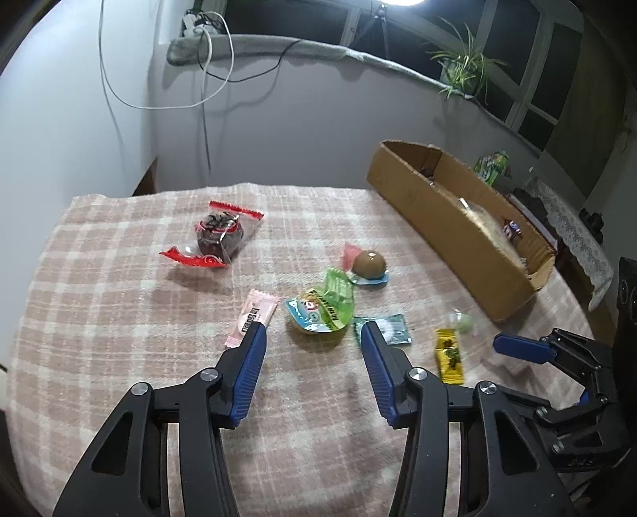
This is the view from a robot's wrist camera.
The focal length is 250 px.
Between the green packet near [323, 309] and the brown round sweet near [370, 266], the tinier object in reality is the brown round sweet.
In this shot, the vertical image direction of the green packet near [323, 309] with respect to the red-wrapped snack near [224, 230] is down.
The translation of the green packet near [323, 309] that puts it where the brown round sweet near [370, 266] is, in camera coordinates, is 3.9 cm right, 2.7 cm up and 4.2 cm forward.
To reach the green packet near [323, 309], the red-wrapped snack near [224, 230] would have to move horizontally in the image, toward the right.
